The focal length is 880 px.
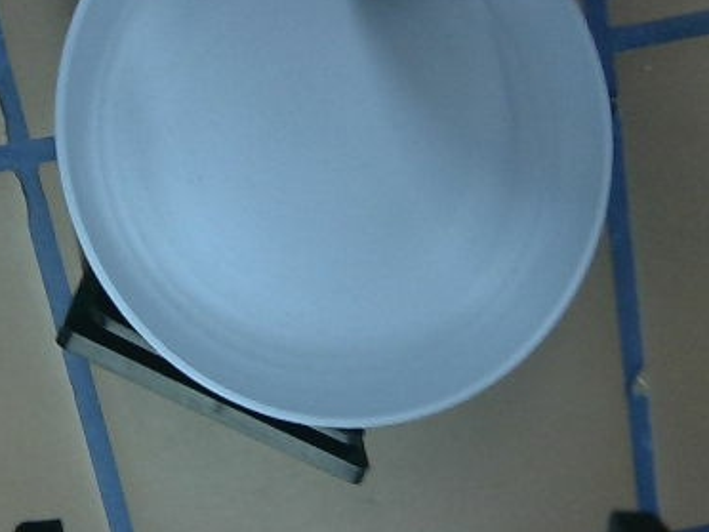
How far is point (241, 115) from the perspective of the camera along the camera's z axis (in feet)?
1.07

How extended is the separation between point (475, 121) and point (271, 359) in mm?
118

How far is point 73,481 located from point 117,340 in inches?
4.36

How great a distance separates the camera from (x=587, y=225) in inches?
13.03

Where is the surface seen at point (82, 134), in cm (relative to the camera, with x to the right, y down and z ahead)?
(-9.1, -4.4, 28.8)

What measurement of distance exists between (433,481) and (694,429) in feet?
0.40

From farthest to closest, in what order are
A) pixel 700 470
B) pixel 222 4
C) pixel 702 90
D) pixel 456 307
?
pixel 700 470 > pixel 702 90 > pixel 456 307 > pixel 222 4

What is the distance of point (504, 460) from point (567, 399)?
39 millimetres

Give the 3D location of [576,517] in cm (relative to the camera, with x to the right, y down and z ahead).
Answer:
(10.2, 11.6, 43.0)

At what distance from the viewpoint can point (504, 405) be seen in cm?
40.7

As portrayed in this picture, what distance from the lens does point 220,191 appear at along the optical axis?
32.9 cm

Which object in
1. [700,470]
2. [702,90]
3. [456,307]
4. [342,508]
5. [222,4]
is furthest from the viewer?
[700,470]

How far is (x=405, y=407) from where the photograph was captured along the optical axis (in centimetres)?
32.3

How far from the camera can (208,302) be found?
326 mm

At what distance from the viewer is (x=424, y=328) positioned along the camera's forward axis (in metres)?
0.34

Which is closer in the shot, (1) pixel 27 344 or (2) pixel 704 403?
(1) pixel 27 344

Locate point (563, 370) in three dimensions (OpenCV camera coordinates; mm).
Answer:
(92, 46, 407)

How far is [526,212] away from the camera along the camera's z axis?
337 millimetres

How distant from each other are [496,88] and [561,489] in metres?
0.20

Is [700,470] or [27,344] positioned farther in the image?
[700,470]

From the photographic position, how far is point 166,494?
38.8 cm

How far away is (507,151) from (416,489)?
0.16m

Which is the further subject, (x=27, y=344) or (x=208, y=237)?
(x=27, y=344)
